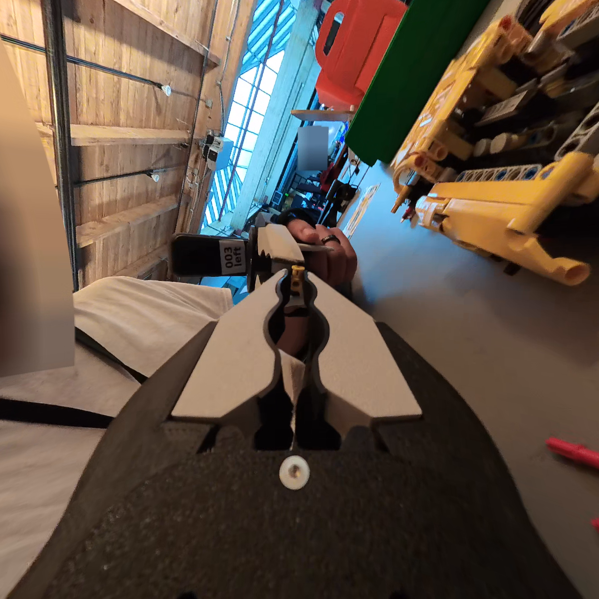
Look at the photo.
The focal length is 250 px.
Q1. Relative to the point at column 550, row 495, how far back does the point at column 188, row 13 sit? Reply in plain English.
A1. Relative to the point at column 550, row 495, the point at column 188, row 13 is further back by 3463 millimeters.

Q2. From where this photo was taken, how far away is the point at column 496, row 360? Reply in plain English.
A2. The point at column 496, row 360 is at a depth of 117 millimeters.

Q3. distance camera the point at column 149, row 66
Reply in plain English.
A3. From the viewpoint of this photo, the point at column 149, row 66 is 3353 millimeters away.

